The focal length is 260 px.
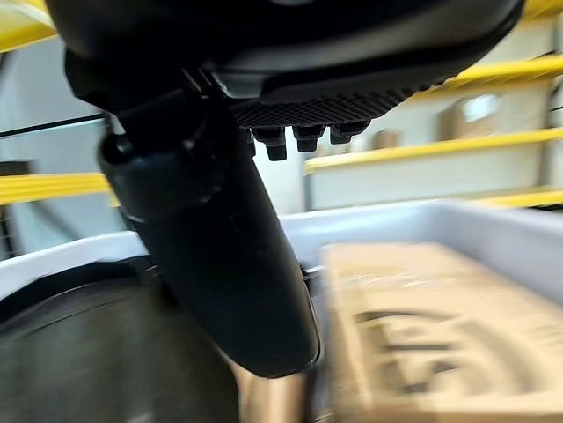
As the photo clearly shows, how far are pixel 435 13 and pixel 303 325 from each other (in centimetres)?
7.5

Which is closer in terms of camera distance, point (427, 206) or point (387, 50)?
point (387, 50)

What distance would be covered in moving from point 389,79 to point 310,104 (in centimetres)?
1.8

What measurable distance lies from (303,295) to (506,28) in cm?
7.2

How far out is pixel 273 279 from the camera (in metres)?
0.066

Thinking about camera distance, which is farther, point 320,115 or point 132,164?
point 320,115

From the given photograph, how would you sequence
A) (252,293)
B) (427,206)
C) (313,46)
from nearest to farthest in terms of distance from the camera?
(313,46) < (252,293) < (427,206)

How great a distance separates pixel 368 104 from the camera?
0.064m

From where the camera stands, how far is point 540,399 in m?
0.109

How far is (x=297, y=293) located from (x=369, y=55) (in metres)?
0.057

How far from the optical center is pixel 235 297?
6.5 cm

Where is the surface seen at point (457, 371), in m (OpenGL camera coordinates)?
(0.086, -0.073, -0.126)

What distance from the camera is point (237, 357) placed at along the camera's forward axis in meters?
0.075

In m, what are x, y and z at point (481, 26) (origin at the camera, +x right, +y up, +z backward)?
(0.035, 0.033, -0.044)

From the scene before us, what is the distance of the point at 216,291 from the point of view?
63 millimetres

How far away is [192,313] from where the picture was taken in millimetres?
67

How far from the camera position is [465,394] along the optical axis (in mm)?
115

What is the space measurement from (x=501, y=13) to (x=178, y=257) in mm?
75

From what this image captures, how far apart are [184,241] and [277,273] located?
0.024m

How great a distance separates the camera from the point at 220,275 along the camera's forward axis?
2.41 inches

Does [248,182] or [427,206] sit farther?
[427,206]

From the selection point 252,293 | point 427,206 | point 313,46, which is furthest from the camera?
point 427,206

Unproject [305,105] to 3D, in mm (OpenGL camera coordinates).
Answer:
(6, 28, -63)
